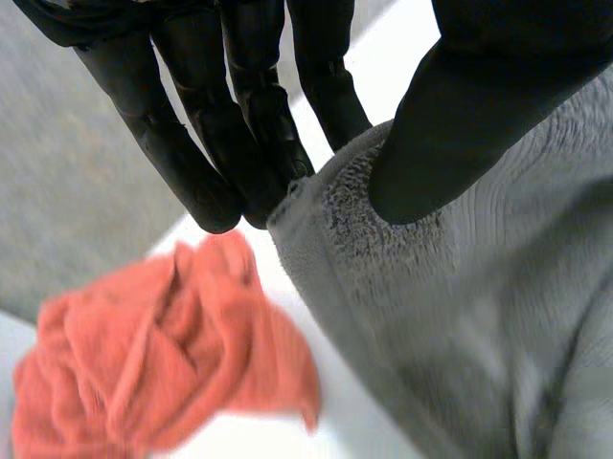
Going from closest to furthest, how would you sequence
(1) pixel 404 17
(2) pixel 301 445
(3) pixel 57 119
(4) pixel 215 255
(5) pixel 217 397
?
1. (2) pixel 301 445
2. (5) pixel 217 397
3. (4) pixel 215 255
4. (3) pixel 57 119
5. (1) pixel 404 17

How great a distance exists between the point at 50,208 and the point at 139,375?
374 mm

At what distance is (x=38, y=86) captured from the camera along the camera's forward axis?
0.508 m

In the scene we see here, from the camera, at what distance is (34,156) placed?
53.8cm

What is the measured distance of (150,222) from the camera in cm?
66.7

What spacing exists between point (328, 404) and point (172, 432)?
16.1 centimetres

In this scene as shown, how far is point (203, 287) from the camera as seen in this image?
1.248 ft

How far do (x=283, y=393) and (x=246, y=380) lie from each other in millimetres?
51

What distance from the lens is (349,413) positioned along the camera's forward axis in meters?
0.284

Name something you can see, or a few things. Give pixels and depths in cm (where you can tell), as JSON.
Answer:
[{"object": "crumpled orange cloth", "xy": [164, 355], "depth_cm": 35.9}, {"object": "towel", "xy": [479, 335]}]

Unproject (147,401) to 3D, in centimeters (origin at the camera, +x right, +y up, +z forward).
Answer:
(-14.9, -15.7, 34.7)

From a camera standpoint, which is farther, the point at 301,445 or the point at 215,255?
the point at 215,255

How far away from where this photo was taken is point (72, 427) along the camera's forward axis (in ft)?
1.155

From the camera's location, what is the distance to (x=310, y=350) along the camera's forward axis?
33.3 cm

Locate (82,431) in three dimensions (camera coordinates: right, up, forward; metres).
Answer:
(-0.211, -0.187, 0.350)

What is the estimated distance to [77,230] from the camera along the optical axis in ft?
2.003

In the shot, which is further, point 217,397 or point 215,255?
point 215,255

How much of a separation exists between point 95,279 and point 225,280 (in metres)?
0.413
